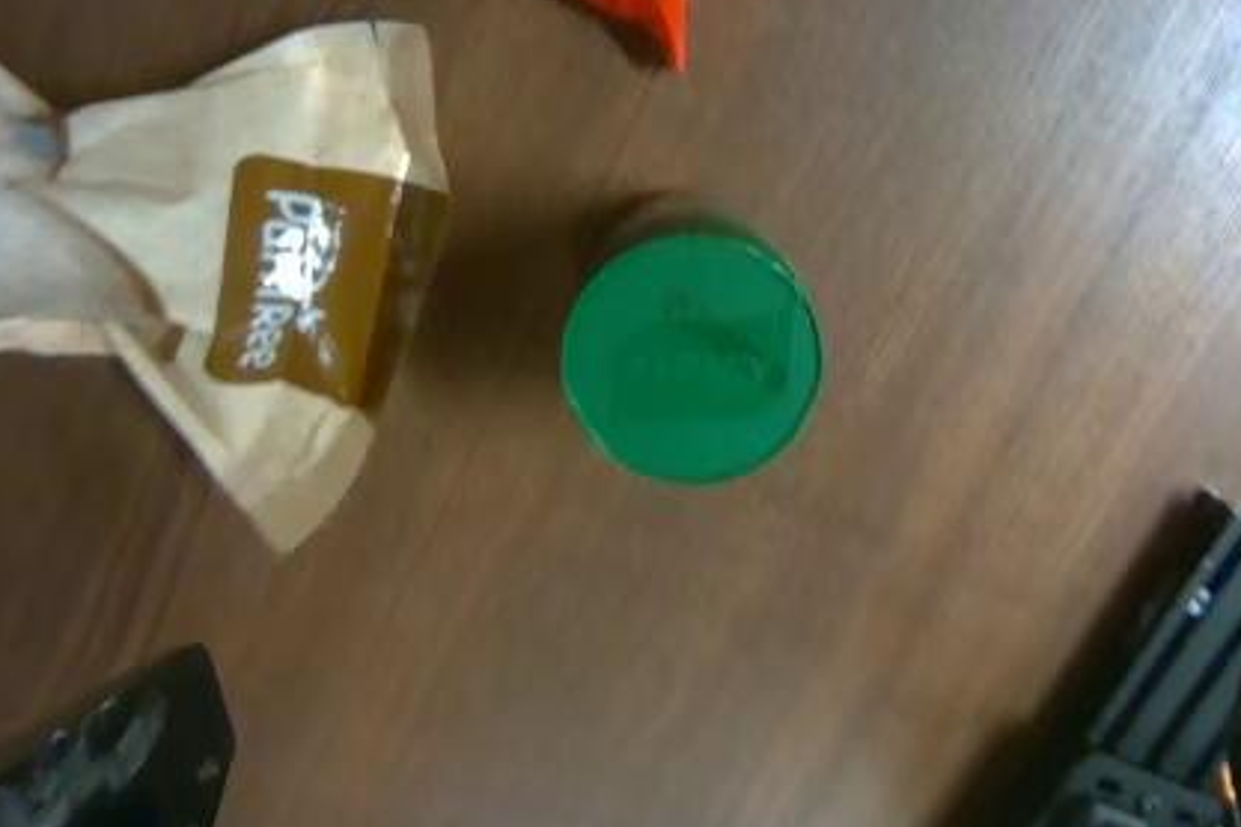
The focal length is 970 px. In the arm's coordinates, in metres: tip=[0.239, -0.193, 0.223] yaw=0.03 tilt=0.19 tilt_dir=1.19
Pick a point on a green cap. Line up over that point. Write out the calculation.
Green cap: at (691, 343)
Spot straight below the gripper: (696, 329)
Offset right in the image ≈ -0.001 m
Offset up in the image ≈ -0.004 m
Image right, in the arm's axes = (cos(yaw), sin(yaw)) = (cos(0.03), sin(0.03)) = (1.000, 0.030)
Image up, in the arm's axes = (-sin(yaw), cos(yaw)) = (-0.030, 1.000)
Move = offset right * image right + offset up * image up = -0.001 * (1.000, 0.030) + (-0.004) * (-0.030, 1.000) = (-0.001, -0.004) m
Target = tip + move = (0.239, -0.193) + (-0.001, -0.004) = (0.238, -0.197) m
Length of the move = sqrt((-0.001)^2 + (-0.004)^2) = 0.004 m
Lined up before moving (within 0.02 m)? 0.004 < 0.02, so yes
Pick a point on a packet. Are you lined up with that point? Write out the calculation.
Packet: at (188, 230)
Spot straight below the gripper: (696, 329)
Offset right in the image ≈ -0.131 m
Offset up in the image ≈ 0.022 m
Image right, in the arm's axes = (cos(yaw), sin(yaw)) = (cos(0.03), sin(0.03)) = (1.000, 0.030)
Image up, in the arm's axes = (-sin(yaw), cos(yaw)) = (-0.030, 1.000)
Move = offset right * image right + offset up * image up = -0.131 * (1.000, 0.030) + 0.022 * (-0.030, 1.000) = (-0.132, 0.018) m
Target = tip + move = (0.239, -0.193) + (-0.132, 0.018) = (0.107, -0.175) m
Length of the move = sqrt((-0.132)^2 + 0.018^2) = 0.133 m
Lined up (within 0.02 m)? 0.133 >= 0.02, so no
